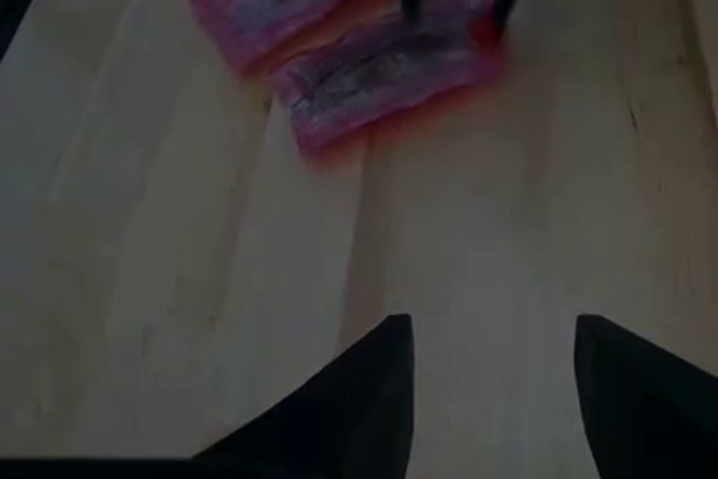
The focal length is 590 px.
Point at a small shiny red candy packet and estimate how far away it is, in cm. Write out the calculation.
Position in the image: (396, 62)
Endpoints: (289, 109), (472, 32)
Span in pixels = √((472 - 289)² + (109 - 32)²) = 199 px
Real span ≈ 8.6 cm
Distance = focal length × real span / span in pixels = 590 × 8.6 / 199 = 25.5 cm
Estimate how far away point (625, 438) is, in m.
0.083
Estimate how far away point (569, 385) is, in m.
0.192
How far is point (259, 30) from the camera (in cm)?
27.5
